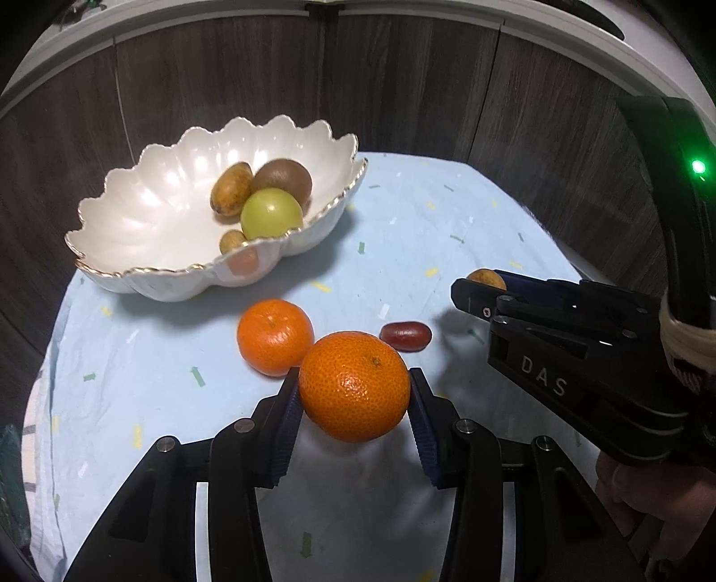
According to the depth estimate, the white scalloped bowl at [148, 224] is 22 cm from the camera.
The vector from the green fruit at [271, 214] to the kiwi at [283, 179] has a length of 5 cm.
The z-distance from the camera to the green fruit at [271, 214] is 18 cm.
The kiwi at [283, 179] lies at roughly 21 cm from the camera.
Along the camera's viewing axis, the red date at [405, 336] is 17 cm out.
